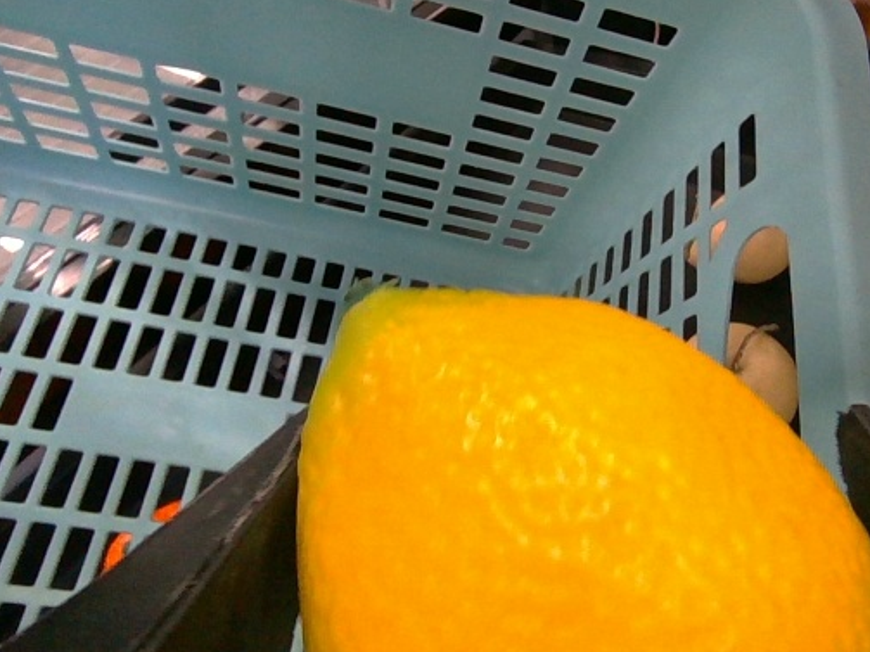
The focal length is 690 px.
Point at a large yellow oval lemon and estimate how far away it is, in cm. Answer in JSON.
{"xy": [575, 474], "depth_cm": 6.8}
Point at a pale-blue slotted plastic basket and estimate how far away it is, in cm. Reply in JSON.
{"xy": [803, 40], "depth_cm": 19.3}
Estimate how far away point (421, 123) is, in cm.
26.0
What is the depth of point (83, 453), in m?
0.274
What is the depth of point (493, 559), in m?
0.065
